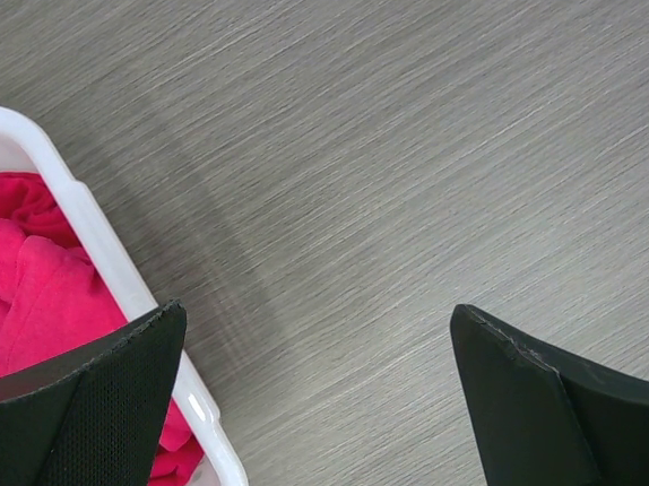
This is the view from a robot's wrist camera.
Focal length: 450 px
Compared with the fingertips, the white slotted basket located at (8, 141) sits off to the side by 6.4 inches left.
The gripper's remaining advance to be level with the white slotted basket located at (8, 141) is 4.4 inches.
